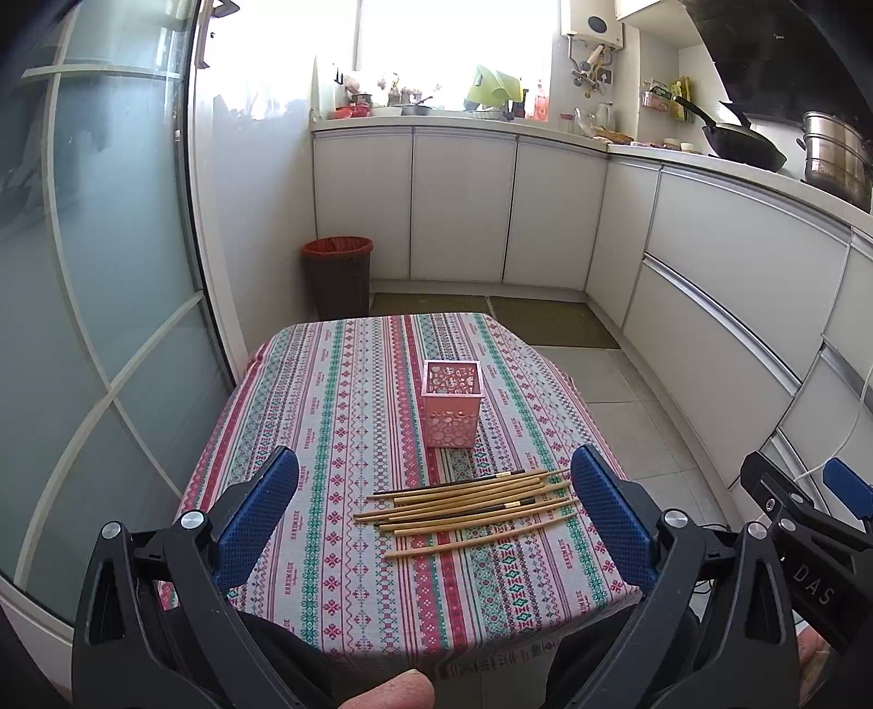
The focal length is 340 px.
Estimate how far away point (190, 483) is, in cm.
35.3
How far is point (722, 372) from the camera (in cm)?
60.7
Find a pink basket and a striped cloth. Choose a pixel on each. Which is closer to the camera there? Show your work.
Pink basket: pixel (443, 400), depth: about 40.7 cm
Striped cloth: pixel (332, 392), depth: about 54.0 cm
Compare the depths: 40.7 < 54.0
Closer: pink basket
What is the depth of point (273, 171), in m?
0.792
